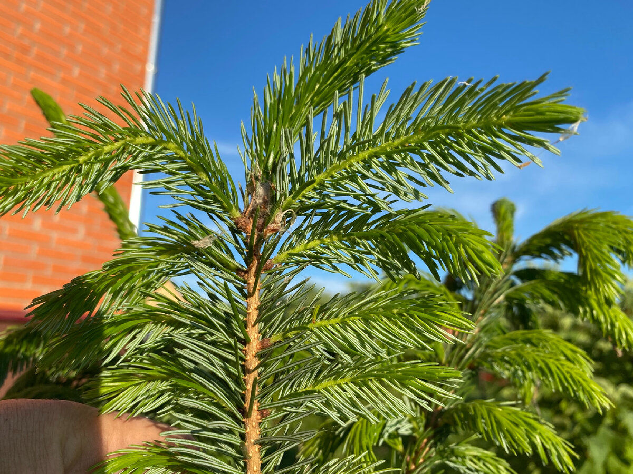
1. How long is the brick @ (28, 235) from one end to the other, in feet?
0.8 feet.
